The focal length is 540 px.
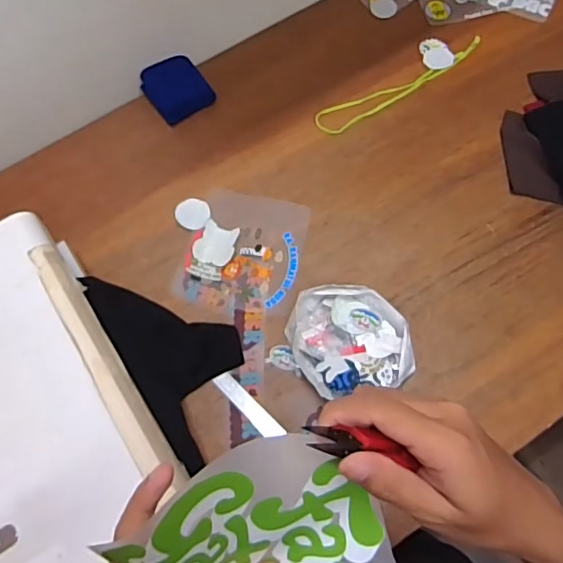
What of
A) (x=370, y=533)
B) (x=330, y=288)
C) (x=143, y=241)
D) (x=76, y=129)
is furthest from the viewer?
(x=76, y=129)

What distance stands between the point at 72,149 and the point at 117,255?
270 millimetres

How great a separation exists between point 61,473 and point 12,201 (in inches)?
22.84

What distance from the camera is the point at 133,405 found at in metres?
0.677

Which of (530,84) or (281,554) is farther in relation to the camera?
(530,84)

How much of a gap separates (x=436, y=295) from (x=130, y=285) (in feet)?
1.653

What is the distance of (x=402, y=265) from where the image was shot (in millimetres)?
894

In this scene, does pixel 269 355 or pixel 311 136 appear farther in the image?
pixel 311 136

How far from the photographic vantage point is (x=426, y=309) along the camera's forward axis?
87.0 cm

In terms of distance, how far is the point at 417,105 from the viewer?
101.4 cm

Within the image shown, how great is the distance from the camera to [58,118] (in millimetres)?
1020

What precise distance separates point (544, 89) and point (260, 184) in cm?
57.7

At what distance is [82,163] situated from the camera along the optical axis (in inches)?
40.61

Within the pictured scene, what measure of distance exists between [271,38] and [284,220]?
40.6 centimetres

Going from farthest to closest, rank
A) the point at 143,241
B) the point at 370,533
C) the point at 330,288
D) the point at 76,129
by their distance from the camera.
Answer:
1. the point at 76,129
2. the point at 143,241
3. the point at 330,288
4. the point at 370,533

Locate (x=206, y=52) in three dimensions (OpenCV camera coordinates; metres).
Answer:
(-0.147, -0.455, 1.054)

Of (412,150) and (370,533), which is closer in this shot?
(370,533)

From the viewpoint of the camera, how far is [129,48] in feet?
3.250

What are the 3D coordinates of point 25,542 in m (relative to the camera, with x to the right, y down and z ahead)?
(-0.287, 0.293, 0.621)

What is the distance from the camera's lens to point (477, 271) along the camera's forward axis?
892 millimetres

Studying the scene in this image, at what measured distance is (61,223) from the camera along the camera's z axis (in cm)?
97.8

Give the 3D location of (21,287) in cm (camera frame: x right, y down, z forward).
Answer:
(-34.6, 0.6, 72.7)

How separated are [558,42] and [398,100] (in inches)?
13.70
